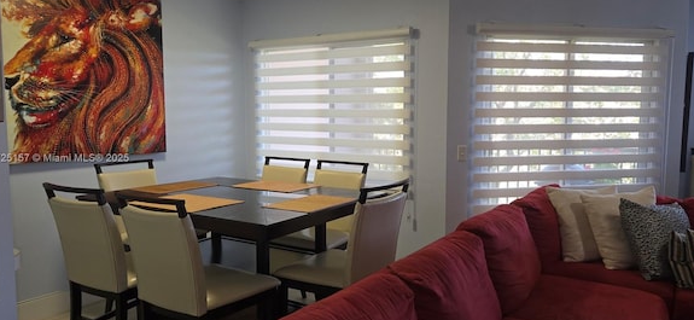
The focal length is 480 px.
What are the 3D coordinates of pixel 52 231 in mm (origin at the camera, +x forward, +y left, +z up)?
(3334, 1987, -481)

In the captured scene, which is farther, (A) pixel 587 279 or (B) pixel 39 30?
(B) pixel 39 30

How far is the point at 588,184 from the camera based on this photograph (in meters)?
3.83

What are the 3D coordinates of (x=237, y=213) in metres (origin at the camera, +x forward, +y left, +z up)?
(2.52, 0.57, -0.27)

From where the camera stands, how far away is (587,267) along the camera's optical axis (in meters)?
2.62

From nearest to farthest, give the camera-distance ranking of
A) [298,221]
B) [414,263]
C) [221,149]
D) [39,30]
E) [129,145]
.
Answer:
[414,263], [298,221], [39,30], [129,145], [221,149]

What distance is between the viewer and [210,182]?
11.6 feet

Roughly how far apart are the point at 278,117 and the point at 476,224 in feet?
9.22

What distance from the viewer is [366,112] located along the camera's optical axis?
405cm

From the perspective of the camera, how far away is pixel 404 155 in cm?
391

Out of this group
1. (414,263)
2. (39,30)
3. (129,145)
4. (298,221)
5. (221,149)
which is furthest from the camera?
(221,149)

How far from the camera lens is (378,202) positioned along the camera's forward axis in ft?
8.25

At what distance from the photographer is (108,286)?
2532 millimetres

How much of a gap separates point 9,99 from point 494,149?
3.28 metres

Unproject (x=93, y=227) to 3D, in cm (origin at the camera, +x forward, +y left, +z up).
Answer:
(247, 127, -34)

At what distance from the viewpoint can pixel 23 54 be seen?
307 cm

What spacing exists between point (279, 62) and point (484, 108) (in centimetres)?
195

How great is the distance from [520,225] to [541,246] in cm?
35

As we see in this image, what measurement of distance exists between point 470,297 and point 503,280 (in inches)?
17.0

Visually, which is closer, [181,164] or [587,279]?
[587,279]

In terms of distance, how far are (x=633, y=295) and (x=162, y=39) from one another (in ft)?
12.1

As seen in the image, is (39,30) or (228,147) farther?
(228,147)

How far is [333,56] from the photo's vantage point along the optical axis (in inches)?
165
